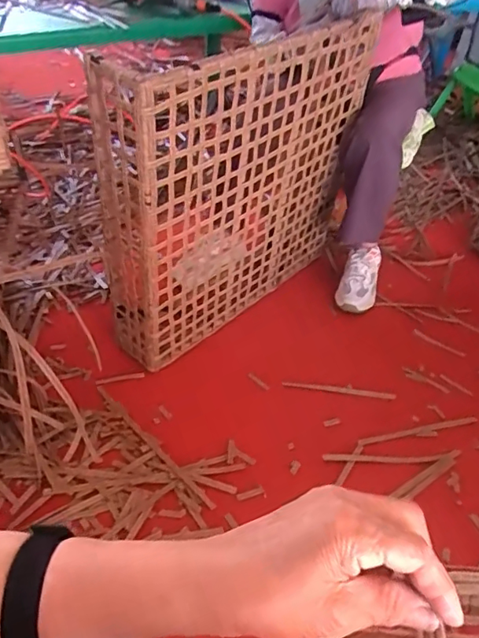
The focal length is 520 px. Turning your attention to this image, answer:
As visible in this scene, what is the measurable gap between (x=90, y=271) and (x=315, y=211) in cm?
57.6

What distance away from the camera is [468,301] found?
54.37 inches

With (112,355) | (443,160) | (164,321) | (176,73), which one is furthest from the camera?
(443,160)

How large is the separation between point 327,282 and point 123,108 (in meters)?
0.741

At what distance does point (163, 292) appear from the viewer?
96.9cm

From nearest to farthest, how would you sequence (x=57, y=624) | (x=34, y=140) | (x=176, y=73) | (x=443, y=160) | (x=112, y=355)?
1. (x=57, y=624)
2. (x=176, y=73)
3. (x=112, y=355)
4. (x=34, y=140)
5. (x=443, y=160)

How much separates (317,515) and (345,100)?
1018 mm

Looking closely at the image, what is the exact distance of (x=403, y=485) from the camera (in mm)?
1019

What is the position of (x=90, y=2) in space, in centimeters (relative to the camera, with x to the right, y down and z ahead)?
(-34.7, -73.9, 121.2)

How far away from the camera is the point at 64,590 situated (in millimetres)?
277

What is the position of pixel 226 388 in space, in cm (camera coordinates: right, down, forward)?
(-2.9, 14.8, 110.9)

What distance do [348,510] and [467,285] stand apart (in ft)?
4.262

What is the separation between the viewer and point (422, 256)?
4.879ft

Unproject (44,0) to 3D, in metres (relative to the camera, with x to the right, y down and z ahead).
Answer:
(-0.466, -0.760, 1.238)

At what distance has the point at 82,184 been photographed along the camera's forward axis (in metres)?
1.430

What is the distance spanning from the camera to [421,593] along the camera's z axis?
27.3cm

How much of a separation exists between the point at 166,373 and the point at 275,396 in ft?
0.798

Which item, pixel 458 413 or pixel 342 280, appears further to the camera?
pixel 342 280

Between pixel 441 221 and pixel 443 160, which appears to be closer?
pixel 441 221

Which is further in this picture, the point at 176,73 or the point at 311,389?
the point at 311,389

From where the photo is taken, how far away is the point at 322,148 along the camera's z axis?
3.730 feet

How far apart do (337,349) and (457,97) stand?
1.558 metres

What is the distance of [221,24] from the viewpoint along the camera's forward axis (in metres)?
1.333
